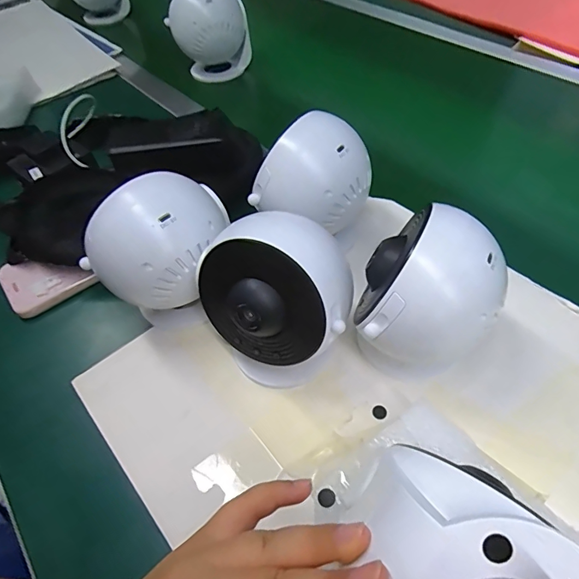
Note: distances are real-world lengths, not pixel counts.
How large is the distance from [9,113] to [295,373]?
59.7 cm

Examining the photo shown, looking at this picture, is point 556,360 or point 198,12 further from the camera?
point 198,12

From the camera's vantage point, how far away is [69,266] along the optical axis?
0.427 m

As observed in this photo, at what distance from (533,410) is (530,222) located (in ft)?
3.387

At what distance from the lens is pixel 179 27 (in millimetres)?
646

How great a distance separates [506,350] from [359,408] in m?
0.129

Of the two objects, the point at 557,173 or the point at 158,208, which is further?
the point at 557,173

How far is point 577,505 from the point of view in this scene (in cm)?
26.7

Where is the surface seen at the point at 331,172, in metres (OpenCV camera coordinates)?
(0.034, -0.092, 0.346)

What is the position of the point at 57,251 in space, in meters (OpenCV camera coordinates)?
(-0.227, -0.037, 0.441)

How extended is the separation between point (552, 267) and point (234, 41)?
39.05 inches

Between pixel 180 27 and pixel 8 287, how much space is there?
44.5 centimetres

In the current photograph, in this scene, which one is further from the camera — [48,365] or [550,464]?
[48,365]

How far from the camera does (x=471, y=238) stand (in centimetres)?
26.1

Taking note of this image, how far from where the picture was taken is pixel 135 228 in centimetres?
31.1

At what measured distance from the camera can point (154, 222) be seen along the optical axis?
1.012ft

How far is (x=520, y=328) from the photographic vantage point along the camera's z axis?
1.155 feet

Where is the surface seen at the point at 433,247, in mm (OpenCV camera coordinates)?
(85, -25, 254)

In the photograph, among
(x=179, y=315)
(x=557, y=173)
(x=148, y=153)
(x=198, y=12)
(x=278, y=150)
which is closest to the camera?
(x=278, y=150)

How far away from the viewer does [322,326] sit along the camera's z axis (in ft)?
0.931

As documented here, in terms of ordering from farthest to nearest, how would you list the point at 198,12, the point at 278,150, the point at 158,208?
the point at 198,12, the point at 278,150, the point at 158,208

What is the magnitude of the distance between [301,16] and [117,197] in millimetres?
1583

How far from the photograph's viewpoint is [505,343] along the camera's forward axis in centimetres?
34.4
